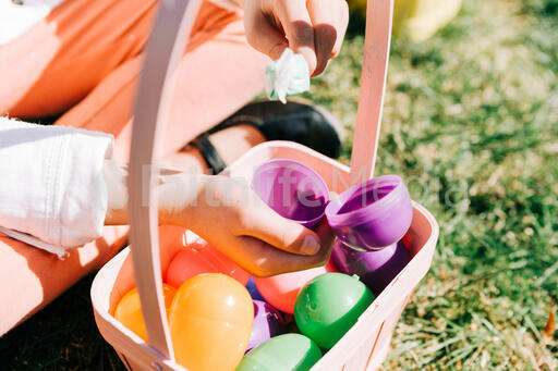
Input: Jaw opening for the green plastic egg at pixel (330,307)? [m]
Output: 0.043 metres
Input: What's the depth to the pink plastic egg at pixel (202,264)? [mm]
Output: 458 millimetres
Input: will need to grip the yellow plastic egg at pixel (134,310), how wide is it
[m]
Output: 0.034 metres
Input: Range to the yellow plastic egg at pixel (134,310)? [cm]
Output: 42.2 centimetres
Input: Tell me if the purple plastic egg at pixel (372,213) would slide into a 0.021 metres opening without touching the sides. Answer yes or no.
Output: No
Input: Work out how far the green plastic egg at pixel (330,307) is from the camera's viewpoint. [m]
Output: 0.424 metres
